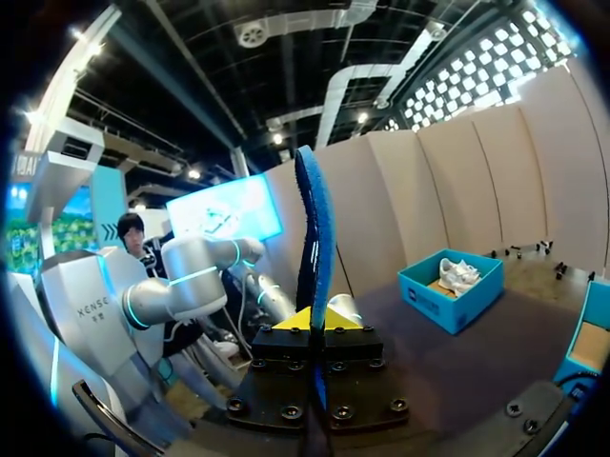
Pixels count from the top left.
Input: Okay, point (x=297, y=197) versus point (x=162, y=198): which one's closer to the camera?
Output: point (x=297, y=197)
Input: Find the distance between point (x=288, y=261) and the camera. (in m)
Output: 2.13
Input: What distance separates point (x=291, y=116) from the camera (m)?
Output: 4.87
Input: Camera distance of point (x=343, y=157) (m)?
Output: 1.93
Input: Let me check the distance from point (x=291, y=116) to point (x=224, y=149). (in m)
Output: 2.12
